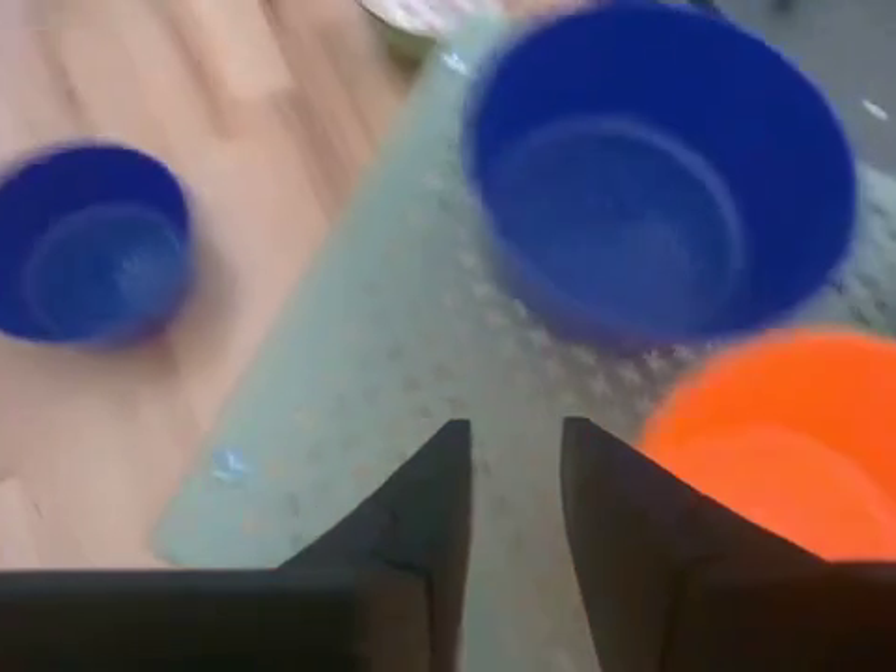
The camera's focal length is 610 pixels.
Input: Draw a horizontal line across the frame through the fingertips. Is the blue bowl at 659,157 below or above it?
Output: above
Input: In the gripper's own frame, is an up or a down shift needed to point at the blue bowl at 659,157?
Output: up
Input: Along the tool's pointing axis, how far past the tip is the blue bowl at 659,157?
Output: 14.3cm
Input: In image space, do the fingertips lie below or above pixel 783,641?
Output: above
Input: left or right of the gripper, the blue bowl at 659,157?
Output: right
